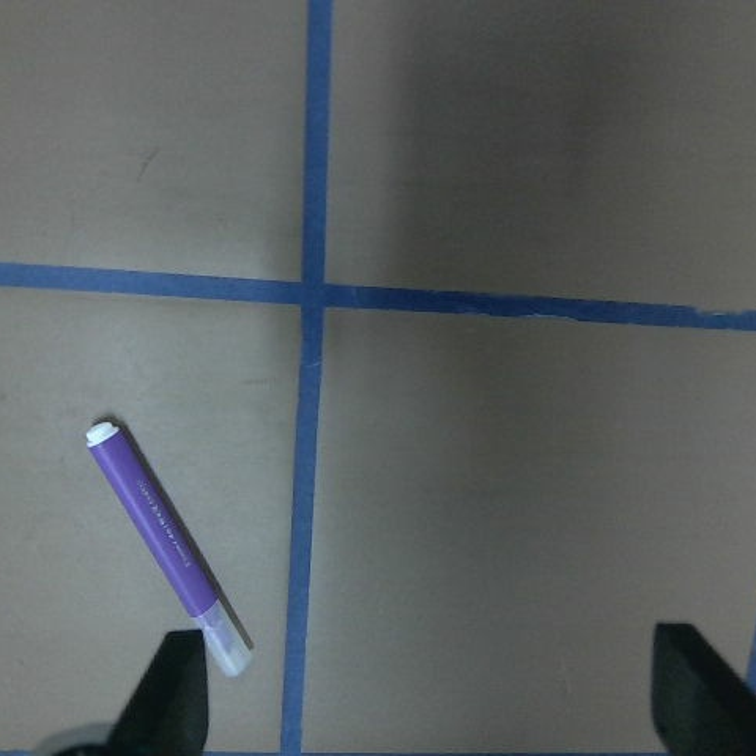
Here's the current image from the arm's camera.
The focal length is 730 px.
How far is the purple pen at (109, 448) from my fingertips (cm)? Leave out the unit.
20
